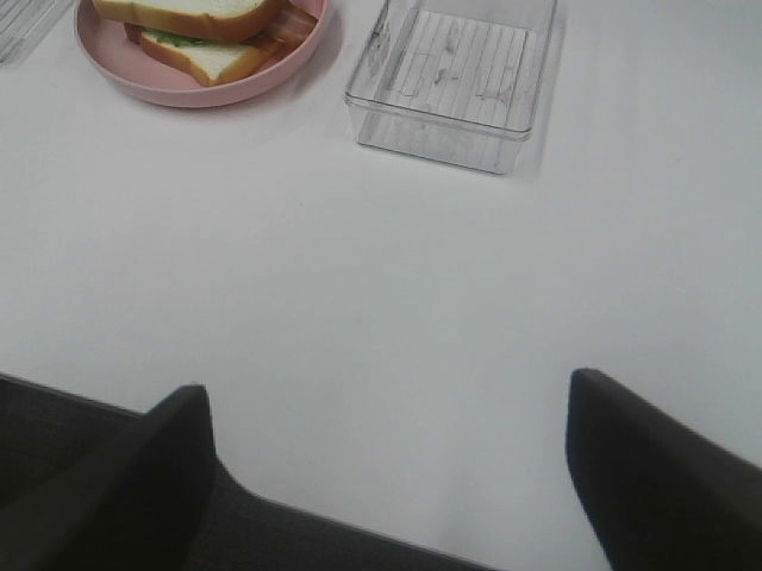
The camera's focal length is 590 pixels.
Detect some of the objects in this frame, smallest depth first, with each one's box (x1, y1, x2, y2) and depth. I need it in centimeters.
1. sandwich: [93, 0, 317, 87], 47.6 cm
2. pink plate: [75, 0, 329, 108], 49.2 cm
3. clear plastic container: [345, 0, 556, 174], 49.3 cm

